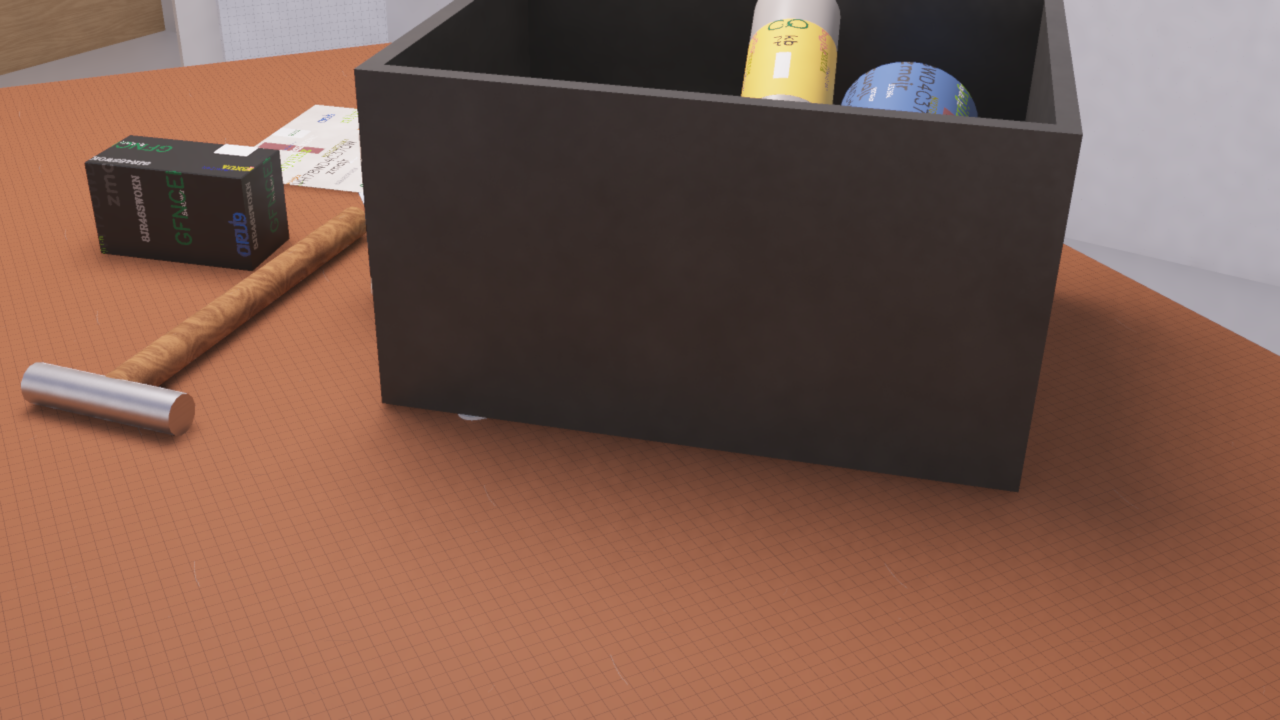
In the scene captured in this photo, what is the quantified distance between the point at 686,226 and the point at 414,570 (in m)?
0.243

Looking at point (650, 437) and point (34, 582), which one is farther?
point (650, 437)

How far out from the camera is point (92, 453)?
0.829 meters

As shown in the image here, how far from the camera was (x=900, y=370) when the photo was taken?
0.787 meters

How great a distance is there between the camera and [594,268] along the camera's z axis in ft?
2.631

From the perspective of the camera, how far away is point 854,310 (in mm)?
776

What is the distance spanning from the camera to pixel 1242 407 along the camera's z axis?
35.51 inches

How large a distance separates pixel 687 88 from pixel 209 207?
374mm

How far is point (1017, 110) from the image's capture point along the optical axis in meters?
0.989

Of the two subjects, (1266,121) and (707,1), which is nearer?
(707,1)

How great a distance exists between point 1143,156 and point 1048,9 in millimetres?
2624

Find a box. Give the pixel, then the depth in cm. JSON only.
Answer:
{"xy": [188, 202], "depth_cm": 104.2}

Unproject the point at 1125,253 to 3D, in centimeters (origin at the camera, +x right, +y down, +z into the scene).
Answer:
(122.7, -26.9, 346.2)

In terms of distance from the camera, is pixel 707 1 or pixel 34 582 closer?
pixel 34 582

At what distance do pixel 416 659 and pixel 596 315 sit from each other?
24.1 centimetres

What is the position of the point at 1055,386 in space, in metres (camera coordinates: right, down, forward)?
(0.280, 0.018, 0.922)

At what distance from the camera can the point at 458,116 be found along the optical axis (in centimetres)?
77.7

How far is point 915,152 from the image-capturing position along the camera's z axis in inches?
28.55
